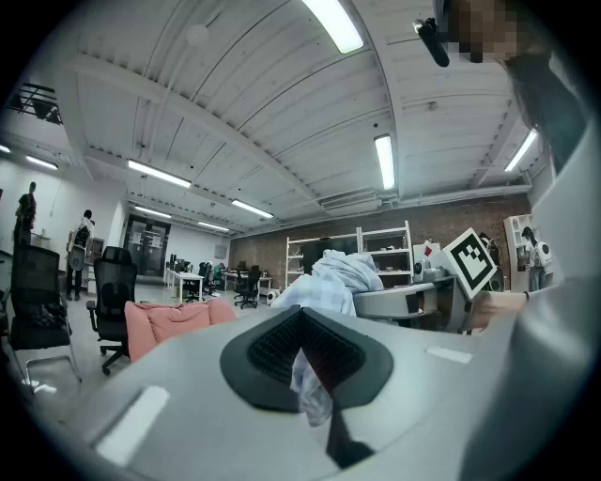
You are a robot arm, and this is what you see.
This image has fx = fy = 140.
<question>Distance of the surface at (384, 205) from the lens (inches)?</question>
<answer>131.4 inches, roughly.</answer>
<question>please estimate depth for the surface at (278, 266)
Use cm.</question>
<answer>Close to 490.1 centimetres.</answer>
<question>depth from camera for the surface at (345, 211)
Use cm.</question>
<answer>394.8 centimetres, roughly.</answer>
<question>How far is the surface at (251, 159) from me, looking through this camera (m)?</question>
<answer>I'd say 2.333 metres.</answer>
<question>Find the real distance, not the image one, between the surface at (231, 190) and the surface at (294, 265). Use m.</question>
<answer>2.796 metres or so.</answer>
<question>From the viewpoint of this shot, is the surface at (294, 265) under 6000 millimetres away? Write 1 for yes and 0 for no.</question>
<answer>1</answer>
